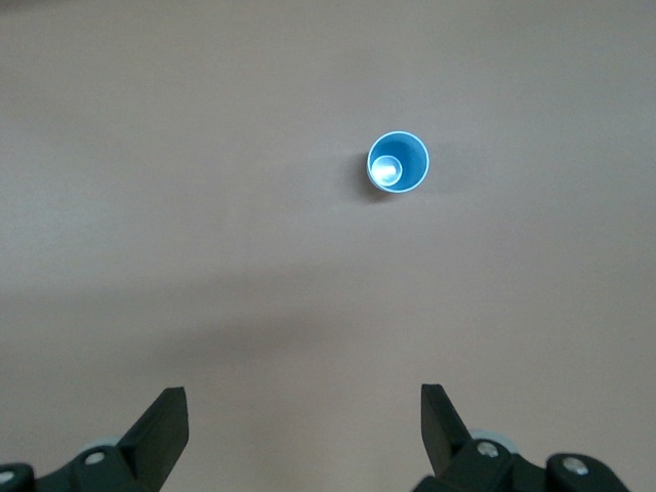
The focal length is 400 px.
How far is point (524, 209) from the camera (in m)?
0.614
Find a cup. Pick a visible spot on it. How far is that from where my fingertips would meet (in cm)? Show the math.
Where the fingertips would meet: at (304, 392), depth ≈ 16.4 cm
Cup: at (397, 161), depth ≈ 58.7 cm
Forward = object depth - fingertip depth = 58.7 - 16.4 = 42.3 cm
Right of the fingertips ≈ 10.9 cm
Down from the fingertips ≈ -18.7 cm
Distance = √(forward² + right² + down²) = √(42.3² + 10.9² + (-18.7)²) = 47.5 cm
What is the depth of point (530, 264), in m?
0.622
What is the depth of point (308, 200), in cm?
61.8
